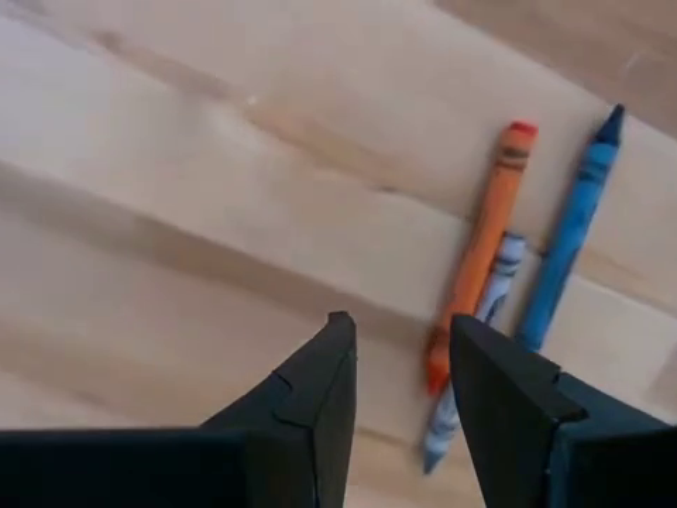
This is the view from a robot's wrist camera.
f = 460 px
As viewed by the camera, the blue crayon located at (581, 202) sits, relative to the gripper fingers, on the right.
Centring the orange crayon located at (519, 134) horizontally in the photo means moving it to the left.
